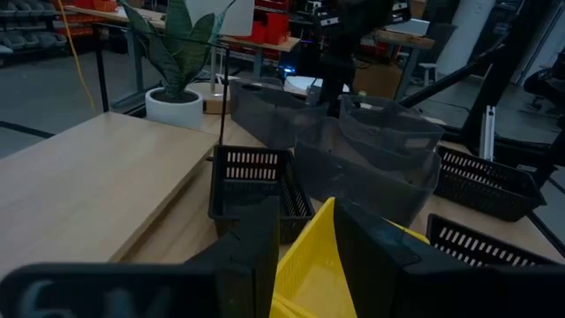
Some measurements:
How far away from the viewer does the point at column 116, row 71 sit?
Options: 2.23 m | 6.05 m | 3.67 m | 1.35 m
3.67 m
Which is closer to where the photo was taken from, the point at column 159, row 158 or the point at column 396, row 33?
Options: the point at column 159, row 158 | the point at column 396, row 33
the point at column 159, row 158
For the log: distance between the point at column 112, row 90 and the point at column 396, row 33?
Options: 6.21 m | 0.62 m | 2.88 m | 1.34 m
2.88 m
